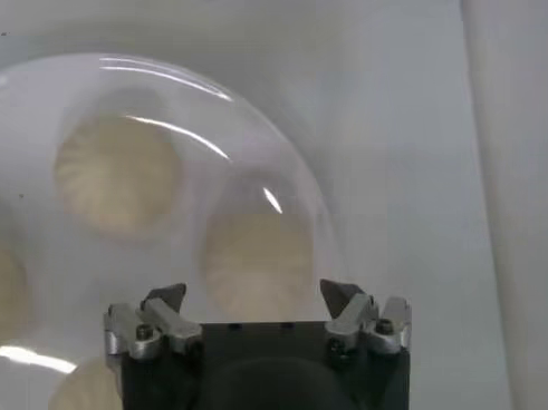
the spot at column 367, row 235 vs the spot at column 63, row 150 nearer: spot at column 63, row 150
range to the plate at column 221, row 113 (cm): 27.2
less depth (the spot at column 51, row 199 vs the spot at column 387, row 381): spot at column 387, row 381
